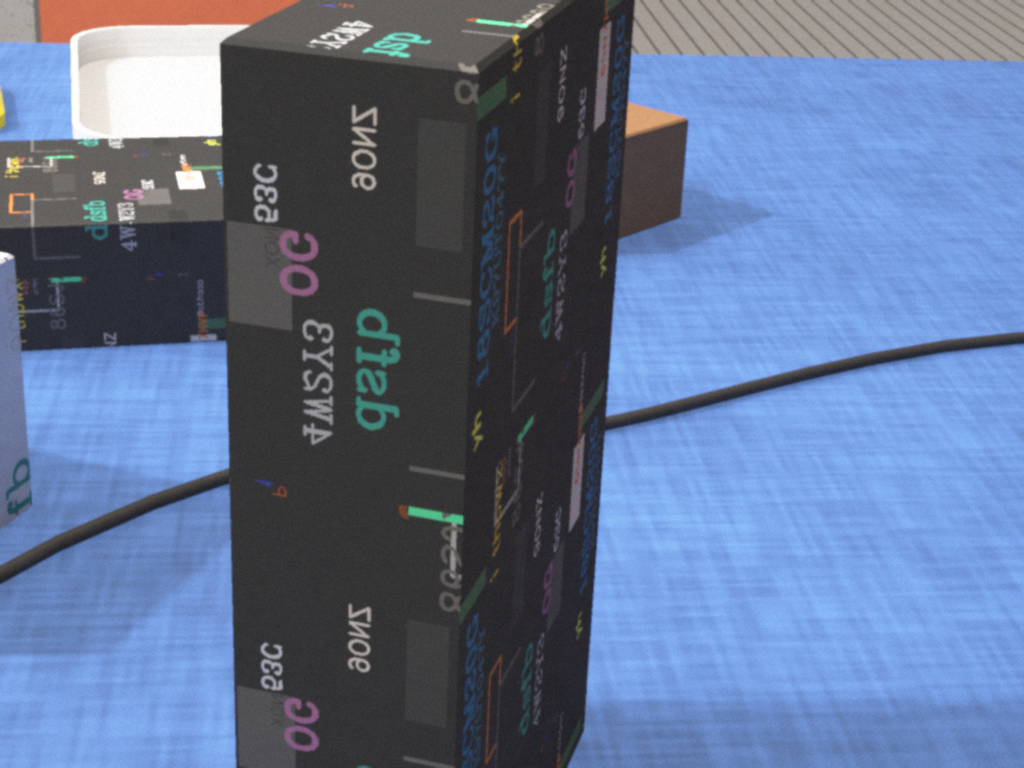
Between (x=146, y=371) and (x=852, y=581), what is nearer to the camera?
(x=852, y=581)

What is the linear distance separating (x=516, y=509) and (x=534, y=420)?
15 millimetres

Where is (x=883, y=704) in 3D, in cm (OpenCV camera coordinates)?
(8.0, 6.9, 39.0)

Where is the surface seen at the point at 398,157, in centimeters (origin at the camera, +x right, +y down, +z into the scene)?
(-1.5, -3.0, 23.7)

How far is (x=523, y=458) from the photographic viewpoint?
0.285 m

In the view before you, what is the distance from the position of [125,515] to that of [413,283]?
224 millimetres

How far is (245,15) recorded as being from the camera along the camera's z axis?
3.479m

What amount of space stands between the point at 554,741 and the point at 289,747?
79 mm

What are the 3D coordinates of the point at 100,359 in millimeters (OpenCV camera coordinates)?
(-123, -7, 541)

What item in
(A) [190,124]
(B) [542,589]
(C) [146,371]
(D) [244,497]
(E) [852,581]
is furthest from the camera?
(A) [190,124]

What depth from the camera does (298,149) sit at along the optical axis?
0.241 metres

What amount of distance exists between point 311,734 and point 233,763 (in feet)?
0.294

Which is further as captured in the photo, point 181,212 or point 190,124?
point 190,124

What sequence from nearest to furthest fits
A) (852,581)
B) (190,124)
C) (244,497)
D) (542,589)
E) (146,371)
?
(244,497)
(542,589)
(852,581)
(146,371)
(190,124)

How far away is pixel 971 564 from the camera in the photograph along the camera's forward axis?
44.9 centimetres

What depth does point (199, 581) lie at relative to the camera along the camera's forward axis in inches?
16.74

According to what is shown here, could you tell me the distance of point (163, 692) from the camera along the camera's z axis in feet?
1.256

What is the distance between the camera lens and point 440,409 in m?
0.250

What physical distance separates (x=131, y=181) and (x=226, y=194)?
335 millimetres

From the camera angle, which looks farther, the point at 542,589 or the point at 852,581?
the point at 852,581

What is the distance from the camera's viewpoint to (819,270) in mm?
639

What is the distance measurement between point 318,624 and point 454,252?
6.4cm

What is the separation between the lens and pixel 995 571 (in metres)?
0.446
